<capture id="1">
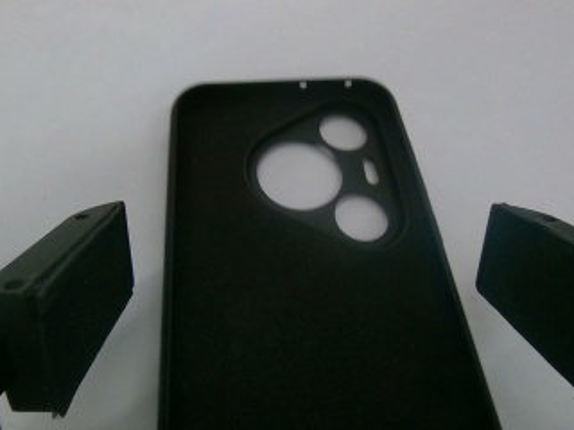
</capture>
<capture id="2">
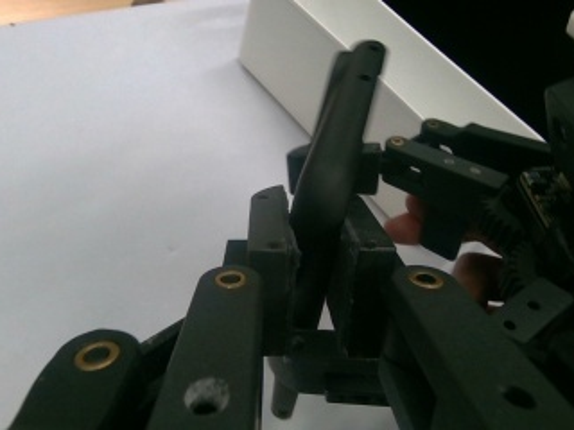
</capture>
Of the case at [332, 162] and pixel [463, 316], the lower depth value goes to pixel [463, 316].
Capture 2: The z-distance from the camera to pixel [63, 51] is 32.1 cm.
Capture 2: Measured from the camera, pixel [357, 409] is 24.9 cm away.
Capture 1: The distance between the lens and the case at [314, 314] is 11.1 cm.
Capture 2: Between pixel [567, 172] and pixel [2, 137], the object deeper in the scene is pixel [2, 137].
